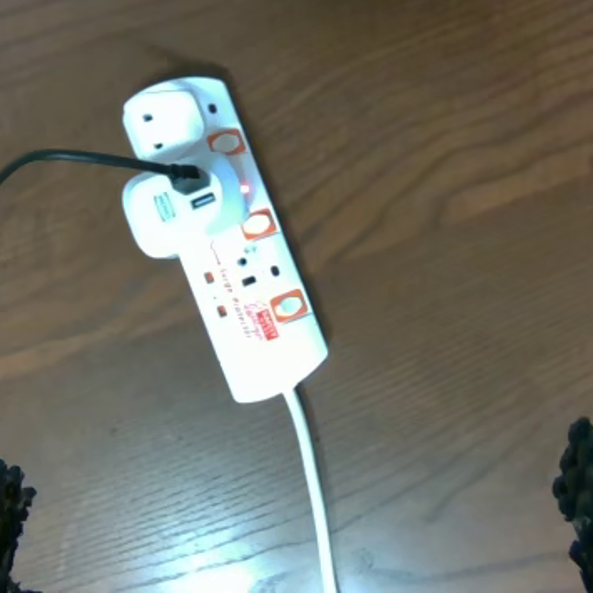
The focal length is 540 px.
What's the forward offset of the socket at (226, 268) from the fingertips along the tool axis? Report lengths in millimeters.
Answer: Approx. 237 millimeters
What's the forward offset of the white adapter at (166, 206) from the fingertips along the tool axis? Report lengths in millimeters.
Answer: Approx. 222 millimeters
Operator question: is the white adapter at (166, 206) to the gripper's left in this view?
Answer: Yes
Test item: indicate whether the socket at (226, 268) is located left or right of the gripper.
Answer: Left
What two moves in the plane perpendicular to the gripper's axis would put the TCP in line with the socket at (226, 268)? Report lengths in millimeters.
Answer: 28 millimeters to the left and 55 millimeters down
